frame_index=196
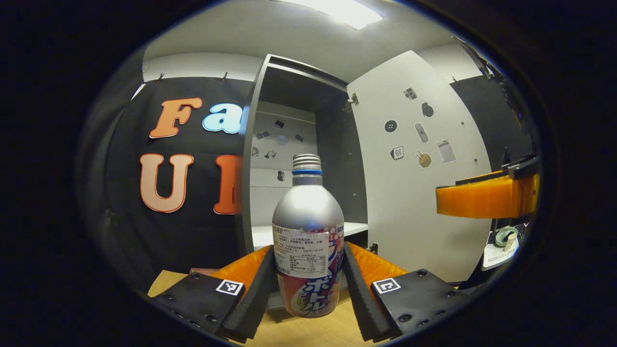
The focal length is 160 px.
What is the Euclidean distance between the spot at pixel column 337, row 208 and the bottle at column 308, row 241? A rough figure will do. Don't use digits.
Three centimetres.
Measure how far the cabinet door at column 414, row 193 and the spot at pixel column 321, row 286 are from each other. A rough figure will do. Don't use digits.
Thirty-four centimetres.
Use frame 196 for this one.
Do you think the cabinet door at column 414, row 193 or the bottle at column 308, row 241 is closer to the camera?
The bottle.
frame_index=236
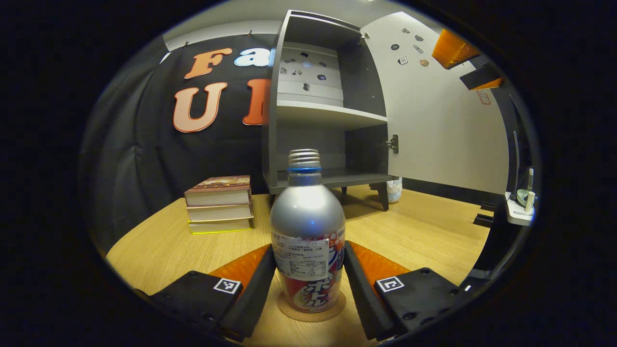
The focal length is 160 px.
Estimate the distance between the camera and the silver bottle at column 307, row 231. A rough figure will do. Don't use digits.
Nine centimetres.
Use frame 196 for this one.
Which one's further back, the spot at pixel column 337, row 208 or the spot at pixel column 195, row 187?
The spot at pixel column 195, row 187.
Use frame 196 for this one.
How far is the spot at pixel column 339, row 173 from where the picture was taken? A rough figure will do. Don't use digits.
Fifty-nine centimetres.
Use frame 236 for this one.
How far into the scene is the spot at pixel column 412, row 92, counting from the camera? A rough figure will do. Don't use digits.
Thirty centimetres.
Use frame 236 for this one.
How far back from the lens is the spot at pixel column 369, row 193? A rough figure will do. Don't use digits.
Sixty-eight centimetres.
